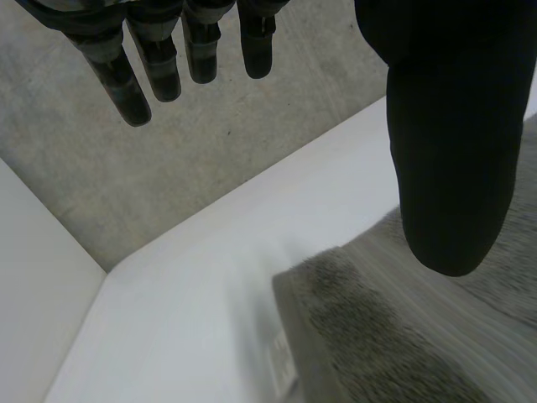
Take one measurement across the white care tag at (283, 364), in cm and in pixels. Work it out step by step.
Actual size: about 1.7 cm
Endpoints: (271, 368), (293, 362)
Size in pixels = sqrt((293 - 271)^2 + (368 - 362)^2) = 23 px
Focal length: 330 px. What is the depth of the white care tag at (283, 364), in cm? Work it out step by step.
Depth = focal length * actual size / size in pixels = 330 * 1.7 / 23 = 24.4 cm
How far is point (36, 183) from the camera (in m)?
0.591
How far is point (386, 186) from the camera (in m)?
0.360
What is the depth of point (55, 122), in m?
0.572
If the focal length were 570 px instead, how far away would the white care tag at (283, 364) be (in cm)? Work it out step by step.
Depth = focal length * actual size / size in pixels = 570 * 1.7 / 23 = 42.1 cm
